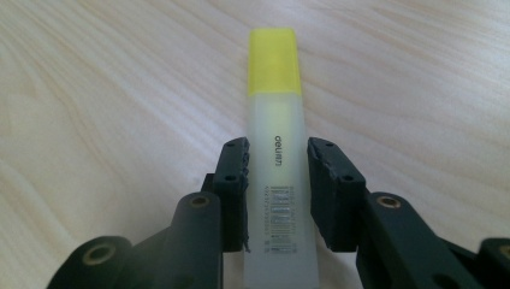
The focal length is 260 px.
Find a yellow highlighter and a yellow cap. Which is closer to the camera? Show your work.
Yellow highlighter: pixel (280, 261), depth ~ 7.9 cm
Yellow cap: pixel (273, 70), depth ~ 11.4 cm
Depths: 7.9 < 11.4
Closer to the camera: yellow highlighter
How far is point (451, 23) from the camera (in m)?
0.14
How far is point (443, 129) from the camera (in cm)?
11.8
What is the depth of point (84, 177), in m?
0.12
